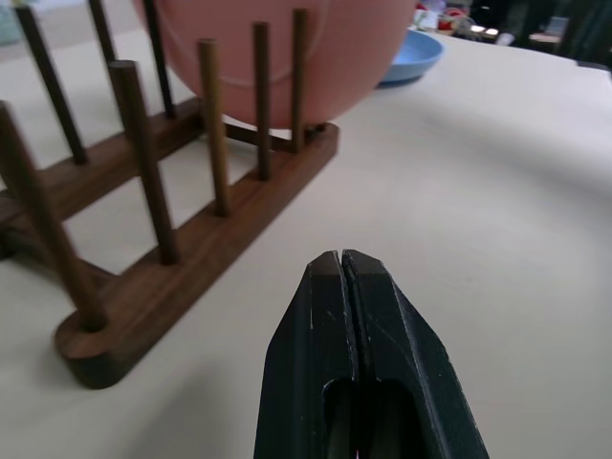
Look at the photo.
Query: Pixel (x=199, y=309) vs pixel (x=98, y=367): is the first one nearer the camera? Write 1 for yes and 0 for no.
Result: 0
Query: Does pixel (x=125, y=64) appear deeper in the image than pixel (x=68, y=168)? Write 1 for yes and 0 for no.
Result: 0
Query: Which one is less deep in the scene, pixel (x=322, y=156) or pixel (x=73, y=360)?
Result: pixel (x=73, y=360)
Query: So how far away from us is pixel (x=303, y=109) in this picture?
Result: 22.9 cm
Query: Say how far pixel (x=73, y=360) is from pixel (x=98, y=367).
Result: 0.8 cm
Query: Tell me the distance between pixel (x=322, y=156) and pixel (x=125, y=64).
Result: 15.4 cm
